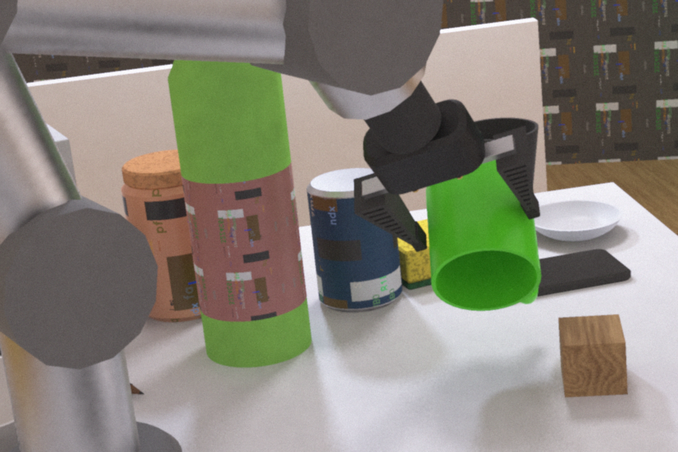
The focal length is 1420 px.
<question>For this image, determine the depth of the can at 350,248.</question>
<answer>1199 mm</answer>
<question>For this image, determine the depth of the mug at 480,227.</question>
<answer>1039 mm</answer>
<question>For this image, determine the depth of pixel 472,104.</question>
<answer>1760 mm</answer>
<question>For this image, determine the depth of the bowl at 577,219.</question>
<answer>1378 mm</answer>
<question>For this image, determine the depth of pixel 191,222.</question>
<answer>1120 mm</answer>
